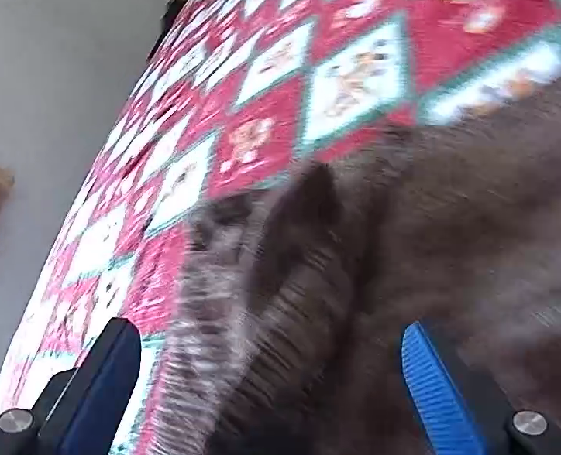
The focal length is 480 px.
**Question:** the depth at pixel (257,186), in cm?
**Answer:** 31.8cm

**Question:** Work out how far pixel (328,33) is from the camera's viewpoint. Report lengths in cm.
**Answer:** 35.9cm

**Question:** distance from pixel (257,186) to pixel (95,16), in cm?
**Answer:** 202.9cm

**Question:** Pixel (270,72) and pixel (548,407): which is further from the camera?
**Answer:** Pixel (270,72)

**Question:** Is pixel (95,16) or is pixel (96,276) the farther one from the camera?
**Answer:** Pixel (95,16)

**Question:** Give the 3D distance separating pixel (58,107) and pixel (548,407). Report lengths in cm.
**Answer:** 193.3cm

